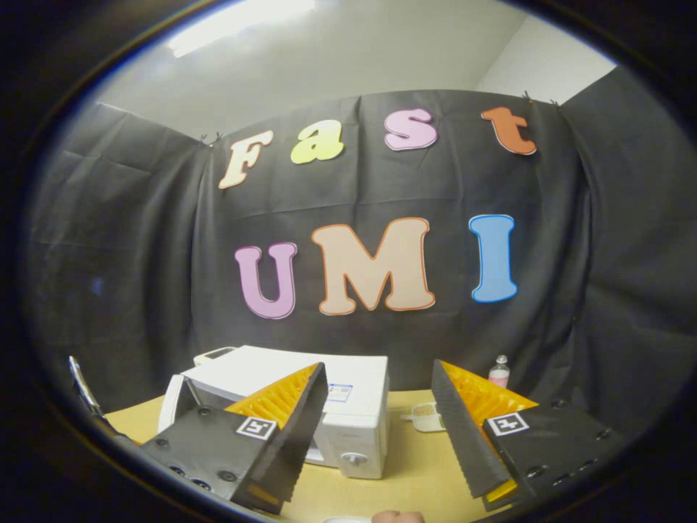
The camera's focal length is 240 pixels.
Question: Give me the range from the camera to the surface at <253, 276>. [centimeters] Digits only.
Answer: 84.0

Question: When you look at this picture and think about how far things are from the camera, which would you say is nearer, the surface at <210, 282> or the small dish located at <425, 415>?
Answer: small dish located at <425, 415>

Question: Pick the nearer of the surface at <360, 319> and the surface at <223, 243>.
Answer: surface at <360, 319>

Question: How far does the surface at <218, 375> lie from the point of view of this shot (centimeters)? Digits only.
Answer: 36.9

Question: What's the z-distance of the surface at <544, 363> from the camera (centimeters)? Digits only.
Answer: 53.4

